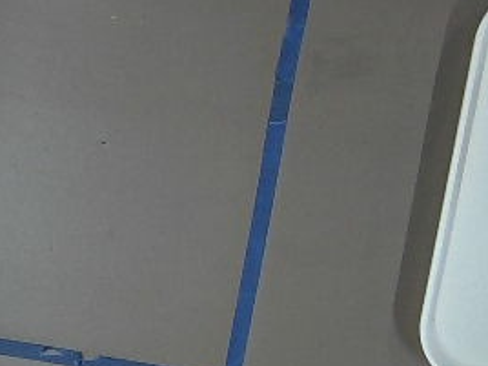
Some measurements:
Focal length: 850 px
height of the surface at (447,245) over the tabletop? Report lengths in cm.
0.0
